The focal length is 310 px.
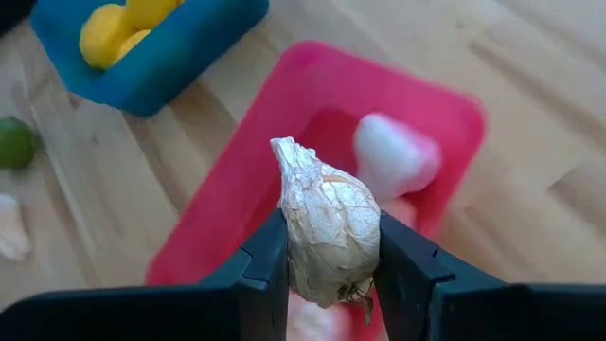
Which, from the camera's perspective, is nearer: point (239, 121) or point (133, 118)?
point (239, 121)

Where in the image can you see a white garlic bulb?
[325,223]

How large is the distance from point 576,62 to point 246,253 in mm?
265

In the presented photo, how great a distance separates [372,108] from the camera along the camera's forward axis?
0.701ft

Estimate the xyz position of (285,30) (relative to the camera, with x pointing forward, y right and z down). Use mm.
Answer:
(281, -22, -129)

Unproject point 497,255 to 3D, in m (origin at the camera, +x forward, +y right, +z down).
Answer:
(0.195, 0.120, 0.054)

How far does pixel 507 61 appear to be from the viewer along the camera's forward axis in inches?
8.88

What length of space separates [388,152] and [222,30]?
19.0 cm

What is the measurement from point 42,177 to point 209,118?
0.621 ft

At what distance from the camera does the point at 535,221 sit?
19.5 cm

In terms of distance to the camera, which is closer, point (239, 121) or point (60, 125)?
point (239, 121)

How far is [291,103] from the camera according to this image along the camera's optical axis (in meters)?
0.227

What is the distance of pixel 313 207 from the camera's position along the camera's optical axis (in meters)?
0.090

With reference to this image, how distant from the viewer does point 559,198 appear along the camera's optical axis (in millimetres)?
195

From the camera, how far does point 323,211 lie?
3.48 inches

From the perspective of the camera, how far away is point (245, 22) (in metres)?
0.280

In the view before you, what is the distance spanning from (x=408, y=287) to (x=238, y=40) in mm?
281

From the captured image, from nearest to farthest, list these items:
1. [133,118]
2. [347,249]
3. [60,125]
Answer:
[347,249]
[133,118]
[60,125]
